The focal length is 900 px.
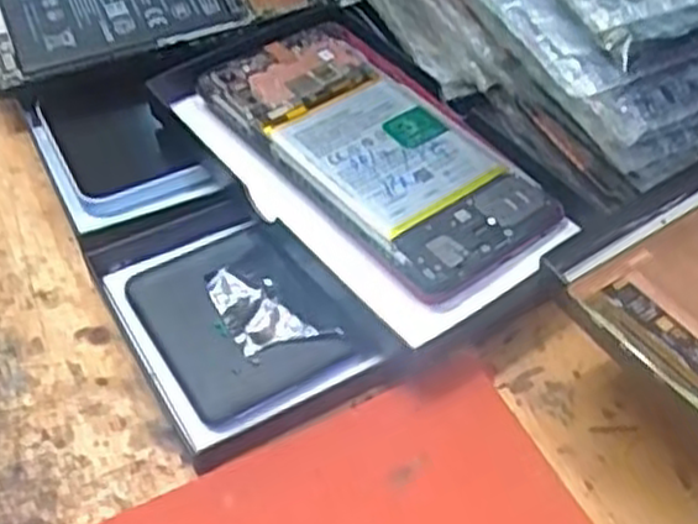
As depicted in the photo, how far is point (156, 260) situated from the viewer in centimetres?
36.1

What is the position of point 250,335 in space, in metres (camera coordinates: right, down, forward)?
(-0.036, 0.027, 0.335)

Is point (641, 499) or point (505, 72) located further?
point (505, 72)

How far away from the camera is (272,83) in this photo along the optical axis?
15.41 inches

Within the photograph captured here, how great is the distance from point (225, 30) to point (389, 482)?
227 millimetres

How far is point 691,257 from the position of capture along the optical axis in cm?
28.4

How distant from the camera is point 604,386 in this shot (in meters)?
0.330

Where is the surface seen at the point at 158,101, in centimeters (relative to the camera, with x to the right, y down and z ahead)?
(-8.3, -7.0, 40.4)

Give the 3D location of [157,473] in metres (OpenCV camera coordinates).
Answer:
(-0.065, 0.072, 0.309)

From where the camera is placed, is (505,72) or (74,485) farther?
(505,72)

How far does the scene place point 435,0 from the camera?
0.397 m

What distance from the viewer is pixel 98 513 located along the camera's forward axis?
29.8 centimetres

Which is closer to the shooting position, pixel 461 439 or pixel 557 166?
pixel 461 439

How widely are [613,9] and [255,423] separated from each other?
0.179 metres

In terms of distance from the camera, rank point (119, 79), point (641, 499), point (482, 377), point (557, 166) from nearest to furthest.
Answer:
point (641, 499) → point (482, 377) → point (557, 166) → point (119, 79)

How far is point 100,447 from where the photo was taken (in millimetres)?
314

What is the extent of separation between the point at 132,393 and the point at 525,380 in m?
0.144

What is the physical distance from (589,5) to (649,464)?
157 mm

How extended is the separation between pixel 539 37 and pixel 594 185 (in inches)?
3.02

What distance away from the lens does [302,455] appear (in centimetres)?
30.8

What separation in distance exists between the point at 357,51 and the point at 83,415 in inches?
7.75

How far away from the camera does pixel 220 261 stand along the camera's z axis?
35.8 centimetres

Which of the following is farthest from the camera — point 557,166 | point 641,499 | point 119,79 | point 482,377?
point 119,79
